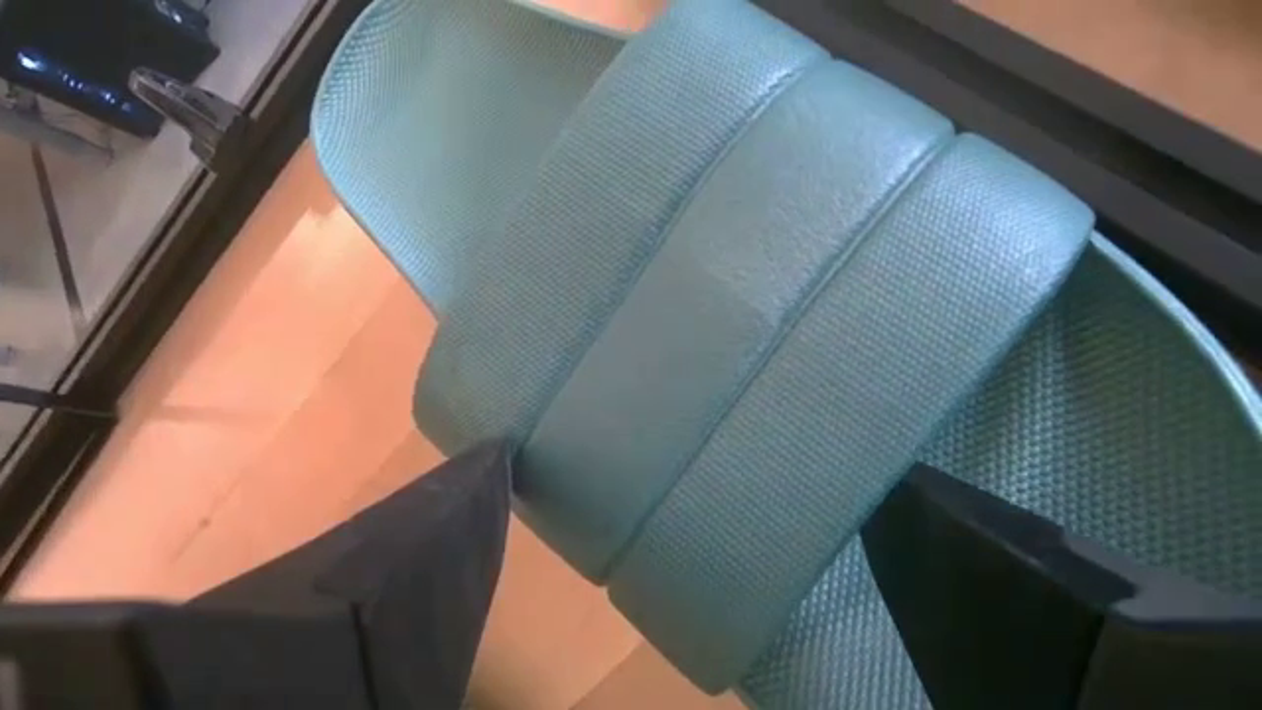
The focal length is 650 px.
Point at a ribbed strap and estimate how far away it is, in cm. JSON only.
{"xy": [917, 316], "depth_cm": 8.5}
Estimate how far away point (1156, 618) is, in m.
0.05
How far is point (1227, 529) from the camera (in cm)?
8.9
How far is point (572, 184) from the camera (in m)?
0.10
